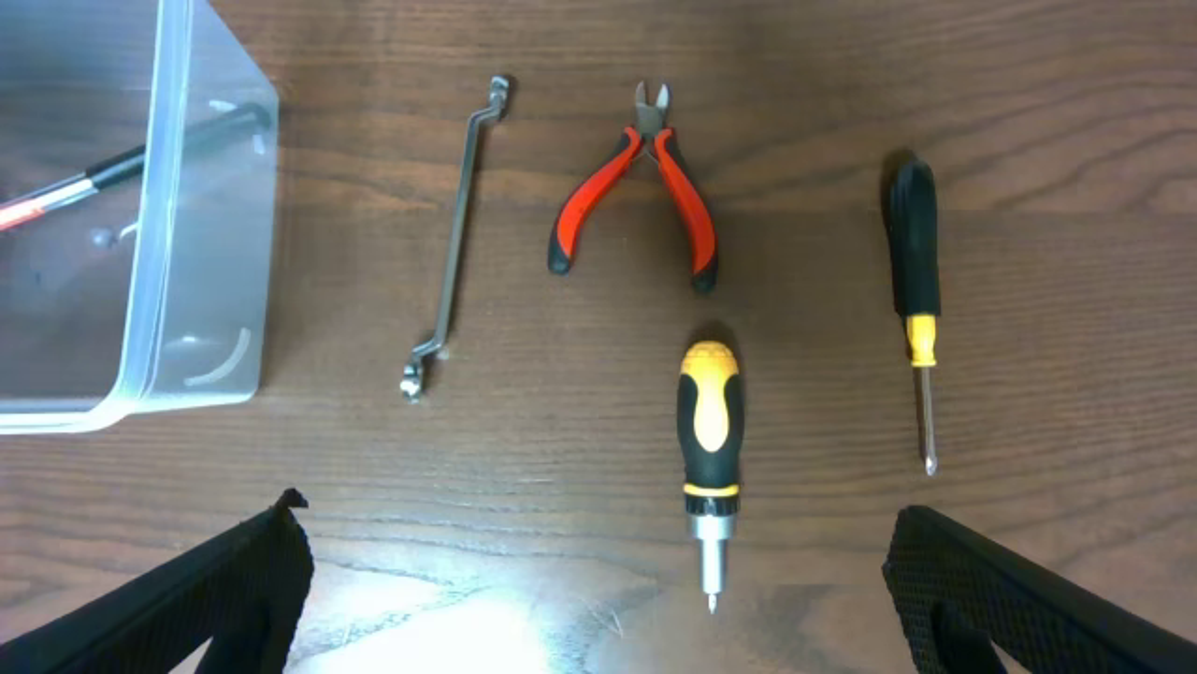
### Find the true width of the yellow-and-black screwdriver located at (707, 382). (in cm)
2.3 cm.

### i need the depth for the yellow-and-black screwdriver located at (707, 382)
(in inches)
10.4 in.

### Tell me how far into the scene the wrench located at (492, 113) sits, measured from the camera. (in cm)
30.6 cm.

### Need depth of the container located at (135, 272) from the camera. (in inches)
7.7 in.

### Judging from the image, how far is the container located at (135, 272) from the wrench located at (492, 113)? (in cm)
17.4 cm.

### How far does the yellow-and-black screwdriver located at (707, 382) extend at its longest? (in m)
0.124 m.

